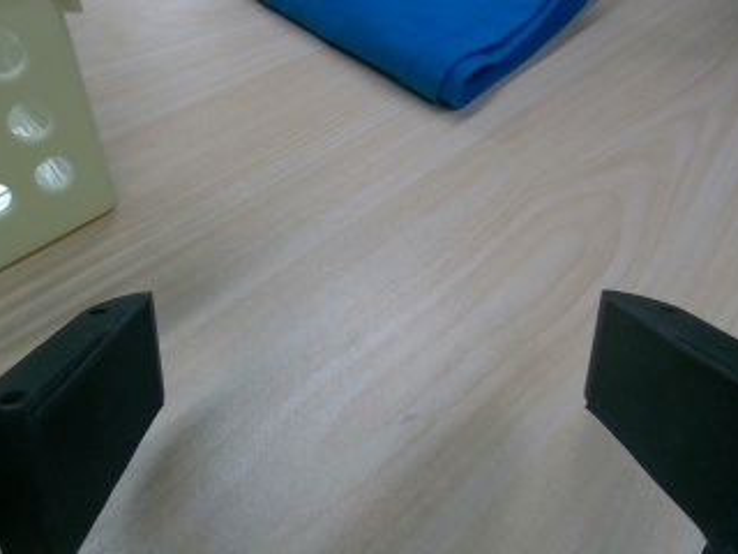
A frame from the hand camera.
Distance of the cloth near (434, 40) from the lens in cm? Tell me briefly.
Answer: The cloth near (434, 40) appears at a camera distance of 19 cm.
how far away is pixel (543, 222) from the camera in this shot
In cm, please. Tell me briefly.
Answer: The camera sees pixel (543, 222) at a depth of 16 cm.
How far does pixel (95, 35) lie from the point of view of this shot in cm? Tell me briefly.
Answer: The distance between the lens and pixel (95, 35) is 20 cm.
Is pixel (517, 257) located more distant from the camera compared to pixel (681, 61)? Reply YES or NO.
Answer: NO
does the camera sit more than 9 cm from pixel (453, 428)
Reply YES or NO.
Answer: YES
